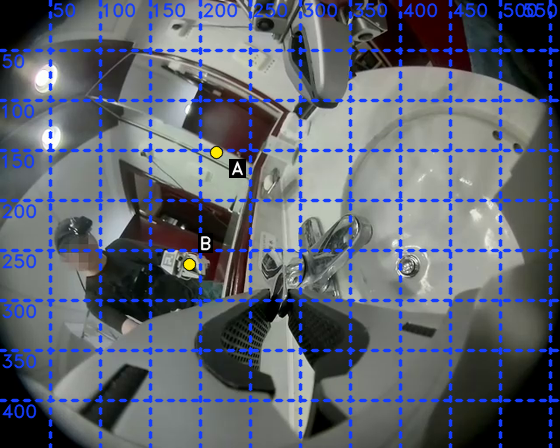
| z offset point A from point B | 9.6 in |
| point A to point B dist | 25.2 in |
